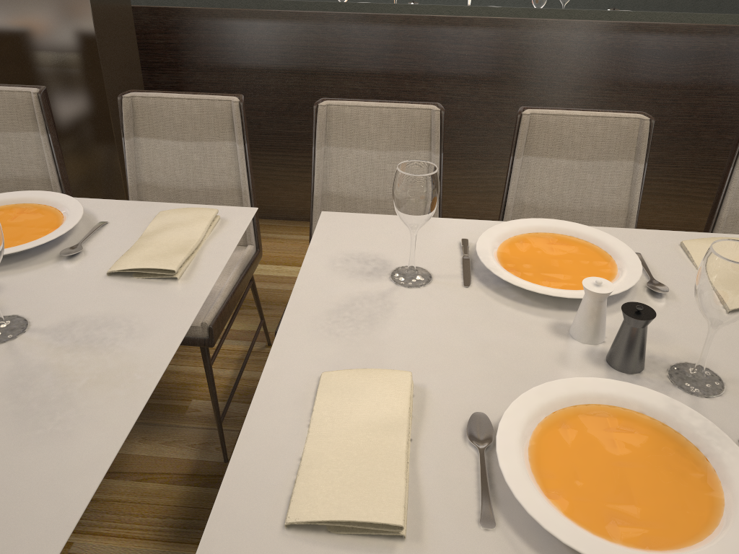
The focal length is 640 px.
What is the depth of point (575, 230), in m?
1.27
